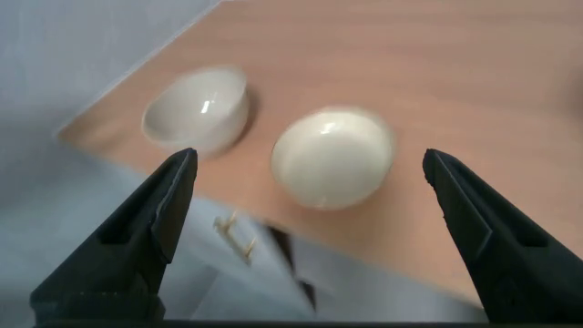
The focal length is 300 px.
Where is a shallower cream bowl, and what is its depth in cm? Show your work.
Position in the image: (332, 157)
Edge pixels: (292, 196), (376, 118)
Span in pixels = sqrt((376 - 292)^2 + (196 - 118)^2) = 115 px
Actual span ≈ 13.3 cm
Depth = focal length * actual span / span in pixels = 300 * 13.3 / 115 = 34.7 cm
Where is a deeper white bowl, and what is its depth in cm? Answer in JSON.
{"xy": [197, 107], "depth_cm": 45.9}
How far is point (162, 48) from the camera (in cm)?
68.4
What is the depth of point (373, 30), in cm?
55.3
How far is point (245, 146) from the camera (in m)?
0.393
